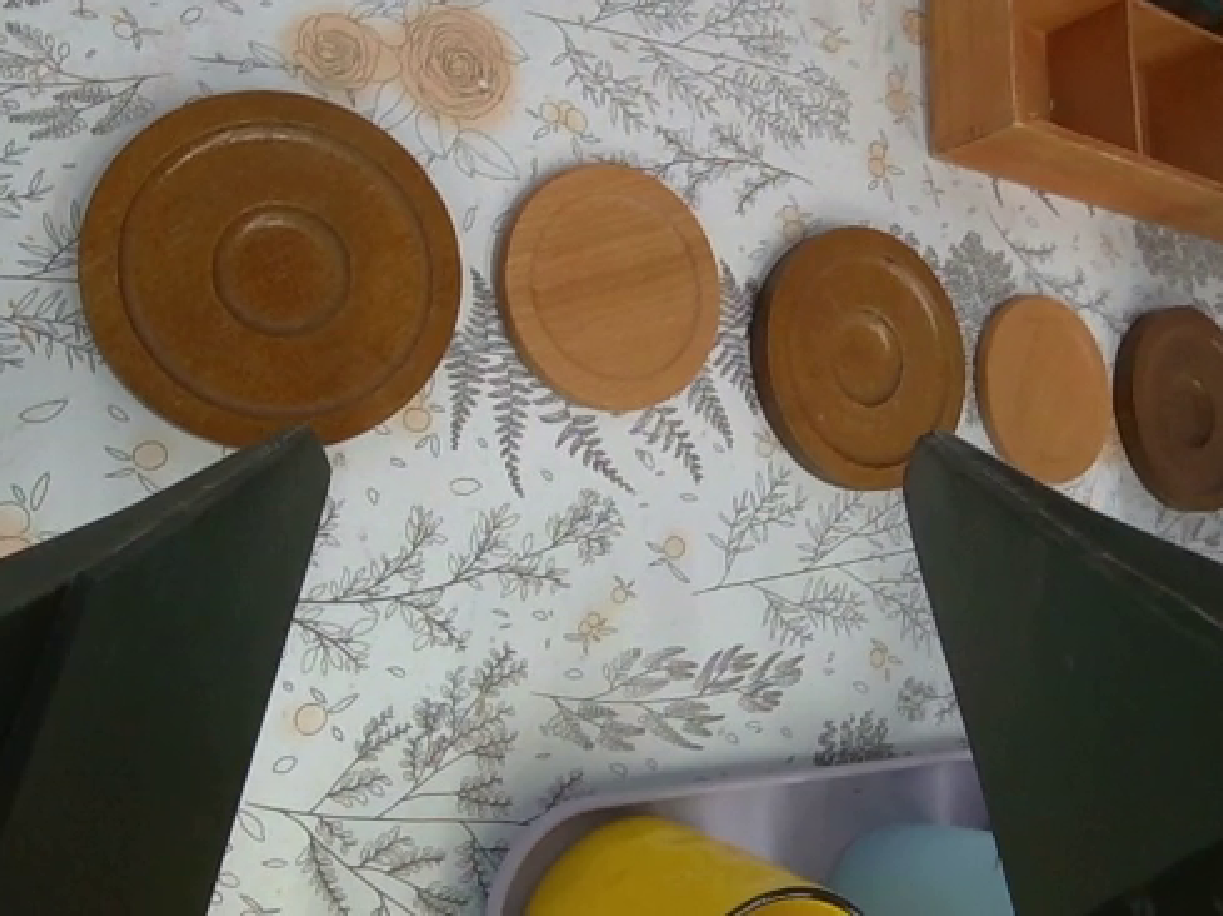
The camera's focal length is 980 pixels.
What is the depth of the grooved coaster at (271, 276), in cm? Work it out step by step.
Physical size ~ 10.6 cm
Opposite edges: (81, 269), (458, 269)
Size in pixels = 458 - 81 = 377 px
Depth = focal length * physical size / size in pixels = 980 * 10.6 / 377 = 27.6 cm
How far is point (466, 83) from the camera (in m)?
0.339
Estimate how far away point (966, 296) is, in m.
0.450
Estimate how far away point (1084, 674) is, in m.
0.094
